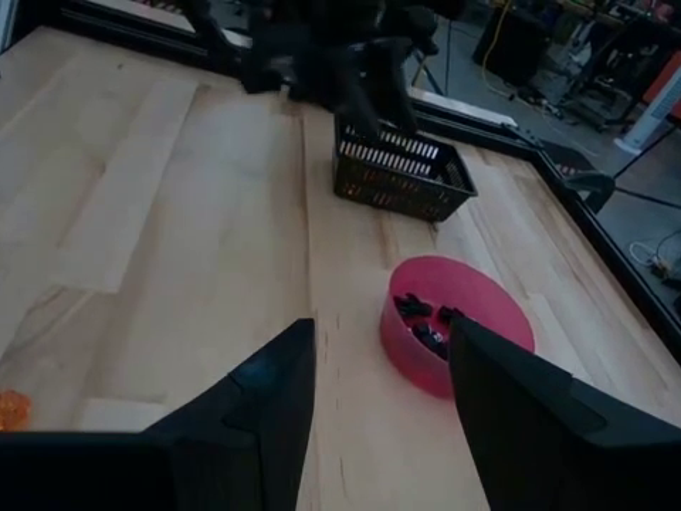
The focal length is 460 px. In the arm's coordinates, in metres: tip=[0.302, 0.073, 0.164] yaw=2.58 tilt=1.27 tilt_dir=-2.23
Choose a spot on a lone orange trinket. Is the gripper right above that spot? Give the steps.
Lone orange trinket: pixel (0, 409)
Spot straight below the gripper: below the image
Gap right in the image ~ -0.138 m
Gap up in the image ~ 0.061 m
Image right, in the arm's axes = (cos(yaw), sin(yaw)) = (cos(2.58), sin(2.58)) = (-0.846, 0.533)
Image up, in the arm's axes = (-sin(yaw), cos(yaw)) = (-0.533, -0.846)
Move = gap right * image right + gap up * image up = -0.138 * (-0.846, 0.533) + 0.061 * (-0.533, -0.846) = (0.084, -0.125) m
Target = tip + move = (0.302, 0.073) + (0.084, -0.125) = (0.386, -0.052) m
Distance to move = sqrt(0.084**2 + (-0.125)**2) = 0.151 m
Lined up (within 0.02 m)? 0.151 >= 0.02, so no
